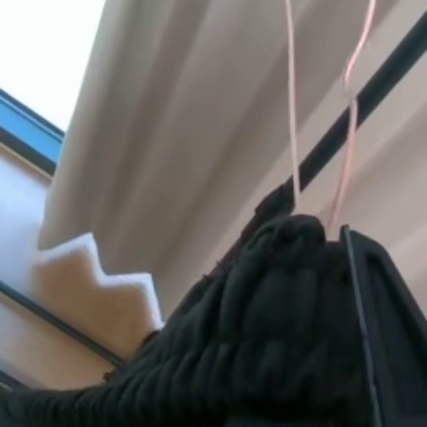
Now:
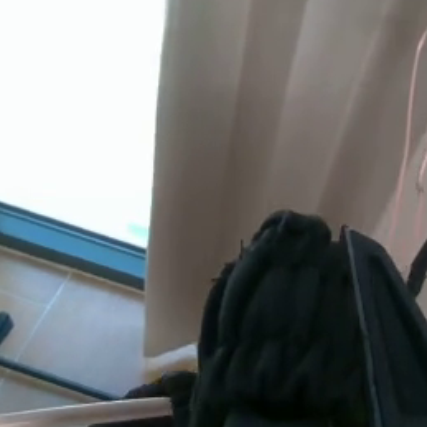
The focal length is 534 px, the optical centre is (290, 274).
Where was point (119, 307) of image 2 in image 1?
[9, 178]
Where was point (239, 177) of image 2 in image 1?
[160, 61]
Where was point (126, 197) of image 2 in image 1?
[46, 60]
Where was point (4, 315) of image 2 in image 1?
out of view
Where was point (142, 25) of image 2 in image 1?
out of view
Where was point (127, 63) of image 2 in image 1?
out of view
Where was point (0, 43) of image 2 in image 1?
out of view
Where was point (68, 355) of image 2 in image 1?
out of view
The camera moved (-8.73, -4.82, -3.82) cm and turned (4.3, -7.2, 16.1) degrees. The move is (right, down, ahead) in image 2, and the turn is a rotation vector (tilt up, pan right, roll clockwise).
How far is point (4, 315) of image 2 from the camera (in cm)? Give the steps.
Same point in image 1: out of view, so can't triangulate
Estimated depth ≈ 130.0 cm
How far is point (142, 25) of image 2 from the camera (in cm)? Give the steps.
Same point in image 1: out of view, so can't triangulate
Estimated depth ≈ 96.5 cm
